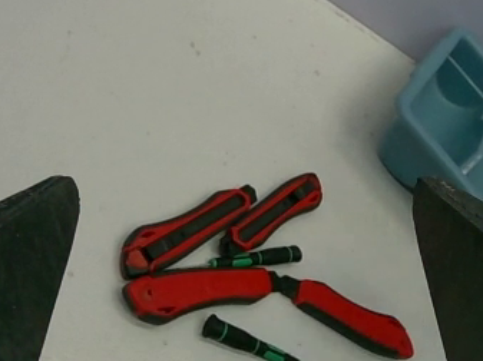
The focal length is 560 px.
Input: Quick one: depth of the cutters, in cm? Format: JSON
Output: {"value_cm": 49.7}
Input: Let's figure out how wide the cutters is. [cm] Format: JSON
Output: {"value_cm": 3.2}
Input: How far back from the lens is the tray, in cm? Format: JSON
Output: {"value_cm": 86.4}
